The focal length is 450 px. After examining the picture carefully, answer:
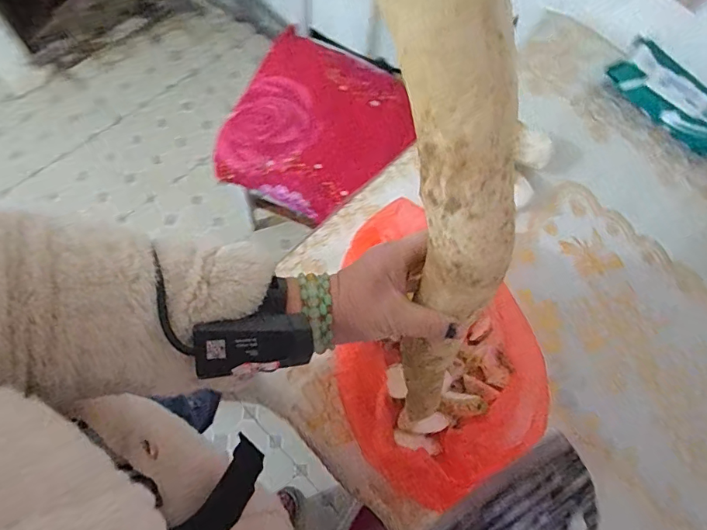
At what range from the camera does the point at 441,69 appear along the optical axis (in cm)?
22.1

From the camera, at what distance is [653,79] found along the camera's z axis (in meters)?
0.700

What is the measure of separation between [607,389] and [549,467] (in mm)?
296

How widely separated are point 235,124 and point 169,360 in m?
0.856

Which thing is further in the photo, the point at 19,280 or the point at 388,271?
the point at 388,271

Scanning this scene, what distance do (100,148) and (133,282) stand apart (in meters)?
1.492

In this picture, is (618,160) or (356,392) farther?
(618,160)

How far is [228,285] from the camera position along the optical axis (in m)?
0.285

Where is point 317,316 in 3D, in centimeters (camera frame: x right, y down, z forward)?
(-2.5, 3.6, 31.7)

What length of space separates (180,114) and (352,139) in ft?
2.808

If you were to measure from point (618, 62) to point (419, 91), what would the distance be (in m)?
0.686

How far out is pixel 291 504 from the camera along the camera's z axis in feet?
3.797

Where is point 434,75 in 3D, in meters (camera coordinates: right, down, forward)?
(0.040, -0.094, 0.225)

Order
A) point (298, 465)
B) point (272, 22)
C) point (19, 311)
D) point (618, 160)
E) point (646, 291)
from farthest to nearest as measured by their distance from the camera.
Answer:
1. point (272, 22)
2. point (298, 465)
3. point (618, 160)
4. point (646, 291)
5. point (19, 311)

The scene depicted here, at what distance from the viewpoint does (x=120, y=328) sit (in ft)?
0.870

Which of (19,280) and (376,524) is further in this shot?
(376,524)

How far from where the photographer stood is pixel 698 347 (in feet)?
1.955

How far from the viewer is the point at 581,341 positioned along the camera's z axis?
59.0cm

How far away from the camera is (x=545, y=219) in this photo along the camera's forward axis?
0.638 meters

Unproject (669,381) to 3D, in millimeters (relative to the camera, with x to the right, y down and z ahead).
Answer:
(412, 152, 578)

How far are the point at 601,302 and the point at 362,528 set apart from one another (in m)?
0.525

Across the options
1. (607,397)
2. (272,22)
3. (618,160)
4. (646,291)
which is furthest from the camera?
(272,22)

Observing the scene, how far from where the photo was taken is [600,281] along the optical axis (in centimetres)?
62.0
